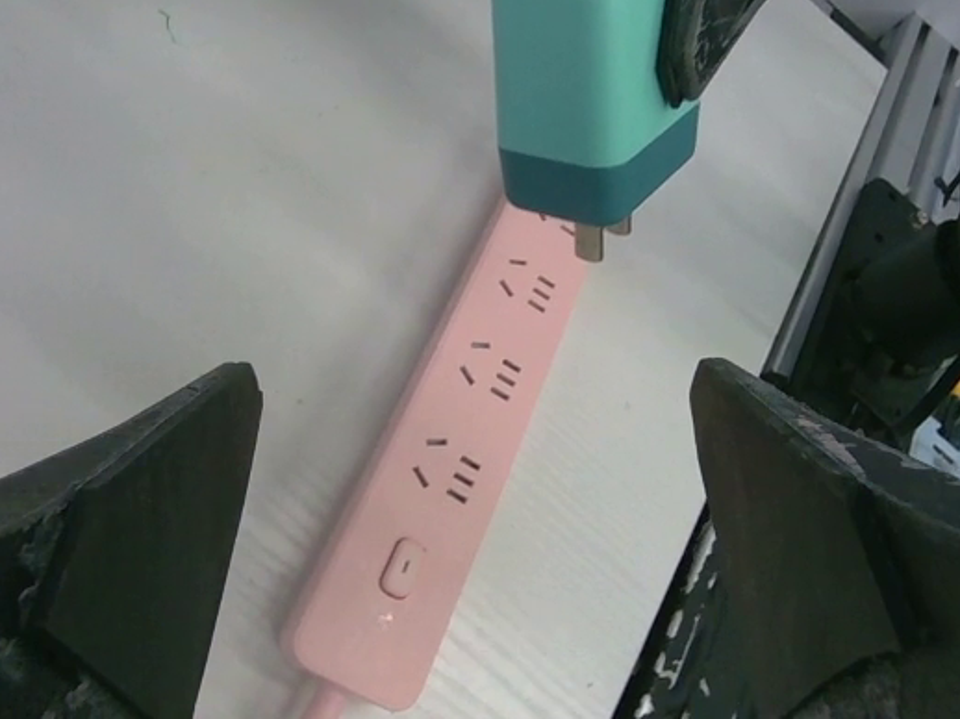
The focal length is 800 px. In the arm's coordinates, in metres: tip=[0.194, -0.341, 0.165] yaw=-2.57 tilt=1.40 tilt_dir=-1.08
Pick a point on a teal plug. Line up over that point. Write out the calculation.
Teal plug: at (595, 136)
Going straight down, the gripper lands at: (302, 531)
Error right in the image ≈ 0.008 m
Error up in the image ≈ 0.031 m
Image right, in the arm's axes = (cos(yaw), sin(yaw)) = (cos(-2.57), sin(-2.57)) = (-0.841, -0.541)
Image up, in the arm's axes = (-sin(yaw), cos(yaw)) = (0.541, -0.841)
Move = error right × image right + error up × image up = 0.008 × (-0.841, -0.541) + 0.031 × (0.541, -0.841) = (0.010, -0.030) m
New position = tip + move = (0.194, -0.341) + (0.010, -0.030) = (0.204, -0.371) m
Distance to move = √(0.010² + (-0.030)²) = 0.032 m
Lined up before the move (within 0.02 m)? 0.032 ≥ 0.02, so no
